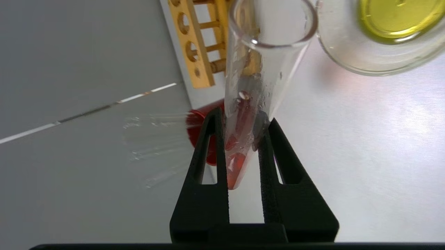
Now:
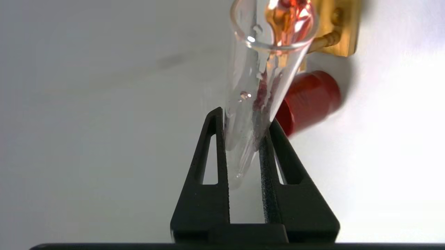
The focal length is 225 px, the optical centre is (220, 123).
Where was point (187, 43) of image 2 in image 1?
[115, 92]
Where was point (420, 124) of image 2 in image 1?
[332, 117]
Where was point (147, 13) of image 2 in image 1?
[66, 66]
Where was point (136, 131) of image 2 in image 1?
[63, 195]
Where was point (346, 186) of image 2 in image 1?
hidden
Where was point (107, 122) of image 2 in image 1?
[22, 189]
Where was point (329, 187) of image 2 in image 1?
hidden
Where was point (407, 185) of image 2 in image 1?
[347, 184]
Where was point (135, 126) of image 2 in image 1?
[61, 189]
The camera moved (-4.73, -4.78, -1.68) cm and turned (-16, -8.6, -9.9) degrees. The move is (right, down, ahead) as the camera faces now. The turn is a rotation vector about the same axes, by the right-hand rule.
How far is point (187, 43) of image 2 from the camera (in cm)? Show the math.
Same point in image 1: (115, 92)
Lens distortion: small
With the camera's turn undone = (115, 92) rotated by (16, 8.6, 9.9) degrees = (159, 12)
Disparity in y = 12 - 43 = -31 px
Pixels from centre = 12 - 123 = -111 px
Depth = (focal length * move down - pixels from centre * move ahead) / disparity = (225 * (-4.78) - (-111) * (-1.68)) / (-31) = (-1075.5 - 186.48) / (-31) = -1261.98 / (-31) = 40.7 cm
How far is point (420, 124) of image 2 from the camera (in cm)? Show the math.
Same point in image 1: (332, 117)
Lens distortion: small
With the camera's turn undone = (332, 117) rotated by (16, 8.6, 9.9) degrees = (388, 74)
Disparity in y = 74 - 124 = -50 px
Pixels from centre = 74 - 123 = -49 px
Depth = (focal length * move down - pixels from centre * move ahead) / disparity = (225 * (-4.78) - (-49) * (-1.68)) / (-50) = (-1075.5 - 82.32) / (-50) = -1157.82 / (-50) = 23.2 cm
